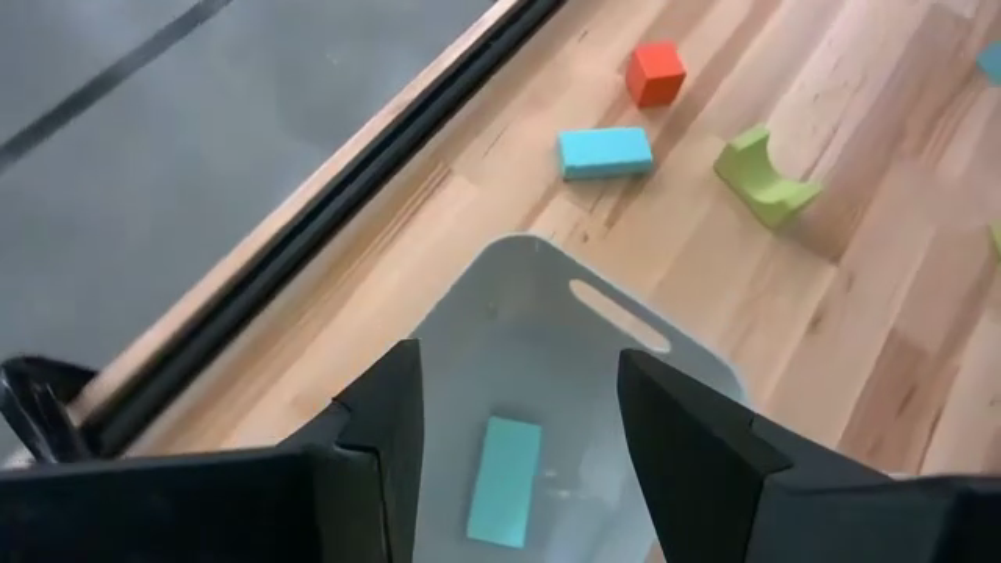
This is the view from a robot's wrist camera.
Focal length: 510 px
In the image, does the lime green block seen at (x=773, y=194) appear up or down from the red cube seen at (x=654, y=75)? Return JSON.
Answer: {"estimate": "down"}
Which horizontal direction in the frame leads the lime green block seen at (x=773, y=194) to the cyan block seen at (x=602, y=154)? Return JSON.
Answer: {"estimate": "left"}
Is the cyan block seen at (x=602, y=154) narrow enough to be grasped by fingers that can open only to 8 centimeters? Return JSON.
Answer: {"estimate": true}
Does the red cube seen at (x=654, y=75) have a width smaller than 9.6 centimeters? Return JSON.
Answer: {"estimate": true}
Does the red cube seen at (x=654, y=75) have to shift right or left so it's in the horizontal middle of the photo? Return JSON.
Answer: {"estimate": "left"}
